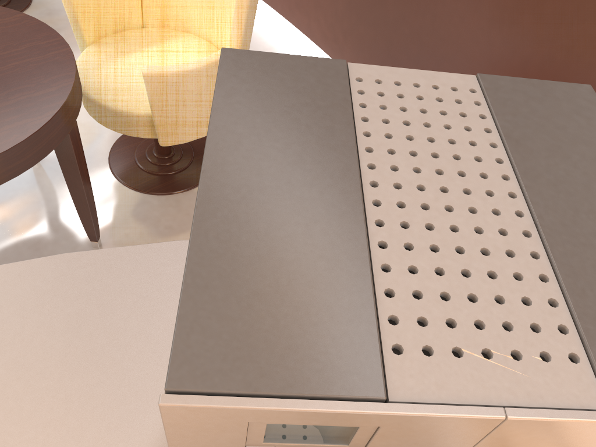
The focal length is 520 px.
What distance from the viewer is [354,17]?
255 centimetres

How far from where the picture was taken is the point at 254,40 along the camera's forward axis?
9.97ft

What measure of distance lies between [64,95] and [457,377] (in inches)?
59.7

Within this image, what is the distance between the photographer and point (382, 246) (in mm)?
260

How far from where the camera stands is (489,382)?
0.70 ft

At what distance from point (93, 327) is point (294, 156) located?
0.39m

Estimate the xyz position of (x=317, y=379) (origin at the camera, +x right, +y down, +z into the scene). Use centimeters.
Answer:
(1, 6, 20)

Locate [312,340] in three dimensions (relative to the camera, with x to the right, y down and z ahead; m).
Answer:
(0.01, 0.05, 0.22)

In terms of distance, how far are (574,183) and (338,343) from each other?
0.18 metres

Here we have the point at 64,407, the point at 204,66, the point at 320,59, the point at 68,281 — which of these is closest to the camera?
the point at 320,59

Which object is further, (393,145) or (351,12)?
(351,12)

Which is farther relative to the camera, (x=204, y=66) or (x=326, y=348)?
(x=204, y=66)

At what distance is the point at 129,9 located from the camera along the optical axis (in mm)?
2074

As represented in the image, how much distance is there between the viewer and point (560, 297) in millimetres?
248

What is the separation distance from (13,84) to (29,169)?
79 cm

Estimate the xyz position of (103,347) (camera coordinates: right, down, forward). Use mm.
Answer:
(-211, 134, 559)

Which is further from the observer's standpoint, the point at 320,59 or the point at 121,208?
the point at 121,208

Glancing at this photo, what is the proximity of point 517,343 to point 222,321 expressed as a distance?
0.43 ft

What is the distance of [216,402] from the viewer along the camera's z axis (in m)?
0.19

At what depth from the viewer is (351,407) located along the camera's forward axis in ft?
0.65

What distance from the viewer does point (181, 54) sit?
6.72ft

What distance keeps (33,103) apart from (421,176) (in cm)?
143

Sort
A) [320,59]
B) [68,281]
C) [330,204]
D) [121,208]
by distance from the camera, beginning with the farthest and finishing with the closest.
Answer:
1. [121,208]
2. [68,281]
3. [320,59]
4. [330,204]
